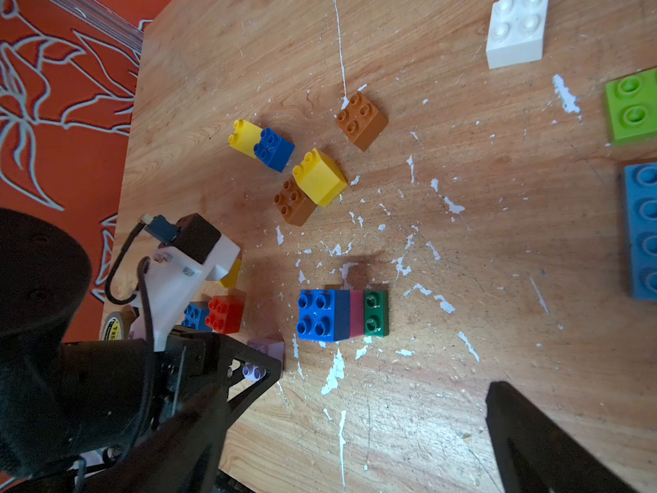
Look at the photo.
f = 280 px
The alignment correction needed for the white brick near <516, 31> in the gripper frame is 100 millimeters right and 120 millimeters up.
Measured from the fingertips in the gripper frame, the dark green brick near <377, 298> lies 14 millimeters right, 42 millimeters down and 106 millimeters forward.
